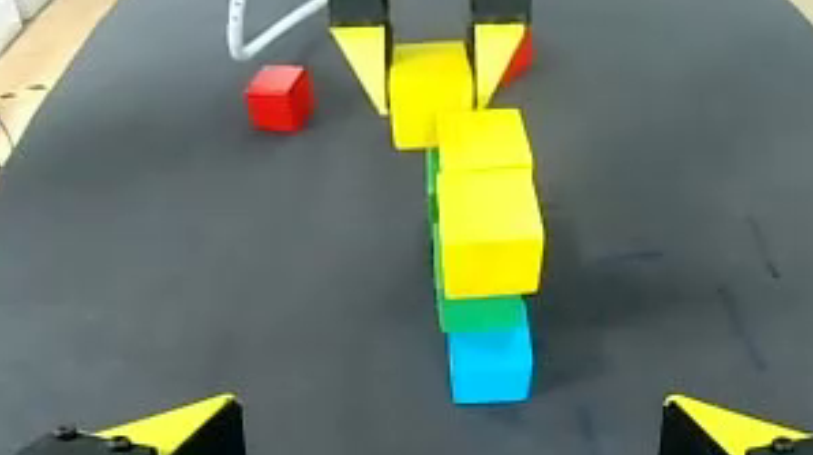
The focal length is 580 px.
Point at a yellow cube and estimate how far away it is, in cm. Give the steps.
Location: (429, 72)
Edge pixels: (427, 45), (434, 146)
Size in the image = sqrt((434 - 427)^2 + (146 - 45)^2) = 101 px
Real size ≈ 3.9 cm
Distance = focal length * real size / size in the image = 580 * 3.9 / 101 = 22.4 cm
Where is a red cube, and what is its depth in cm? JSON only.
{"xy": [282, 99], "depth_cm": 32.4}
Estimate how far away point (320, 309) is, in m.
0.25
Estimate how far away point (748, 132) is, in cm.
33.3
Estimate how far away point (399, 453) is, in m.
0.20
